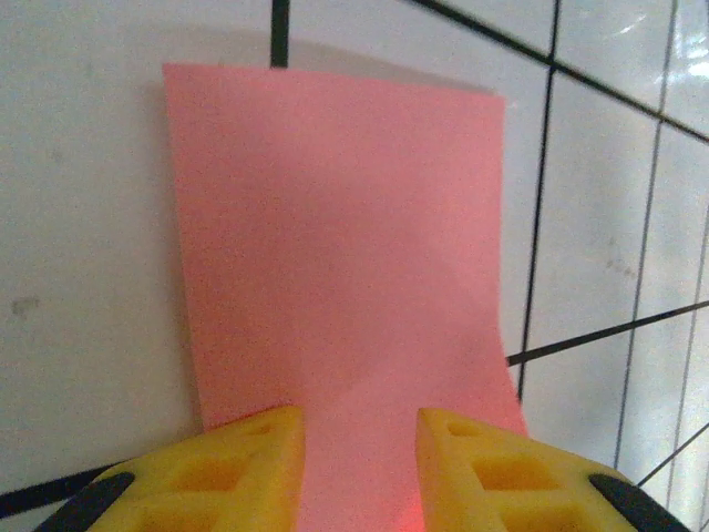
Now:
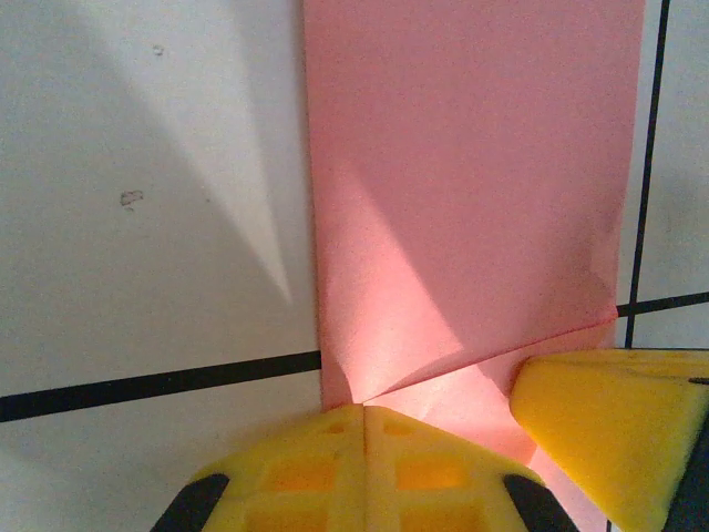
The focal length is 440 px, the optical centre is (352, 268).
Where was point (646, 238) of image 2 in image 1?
[535, 295]
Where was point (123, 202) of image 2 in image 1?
[16, 309]
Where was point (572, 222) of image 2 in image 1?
[470, 287]
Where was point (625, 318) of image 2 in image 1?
[518, 365]
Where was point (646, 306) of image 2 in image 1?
[536, 353]
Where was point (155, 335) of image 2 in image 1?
[51, 438]
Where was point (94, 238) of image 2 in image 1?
out of view
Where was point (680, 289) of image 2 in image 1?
[565, 336]
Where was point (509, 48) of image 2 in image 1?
[411, 136]
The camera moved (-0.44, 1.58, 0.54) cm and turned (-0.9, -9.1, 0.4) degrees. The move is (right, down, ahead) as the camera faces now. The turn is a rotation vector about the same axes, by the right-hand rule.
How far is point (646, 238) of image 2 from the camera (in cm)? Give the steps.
Same point in image 1: (535, 295)
Lens distortion: small
With the camera's turn undone = (535, 295) rotated by (0.9, 9.1, -0.4) degrees = (624, 288)
Shift in y = 288 - 238 = 50 px
Pixels from centre = 288 - 268 = 20 px
Depth = (focal length × move down - pixels from centre × move ahead) / shift = (440 × 1.58 - 20 × 0.54) / 50 = (695.2 - 10.8) / 50 = 684.4 / 50 = 13.7 cm
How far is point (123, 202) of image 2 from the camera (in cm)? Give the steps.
Same point in image 1: (16, 309)
Lens distortion: small
With the camera's turn undone = (16, 309) rotated by (0.9, 9.1, -0.4) degrees = (116, 300)
Shift in y = 300 - 202 = 98 px
Pixels from centre = 300 - 268 = 32 px
Depth = (focal length × move down - pixels from centre × move ahead) / shift = (440 × 1.58 - 32 × 0.54) / 98 = (695.2 - 17.28) / 98 = 677.92 / 98 = 6.9 cm
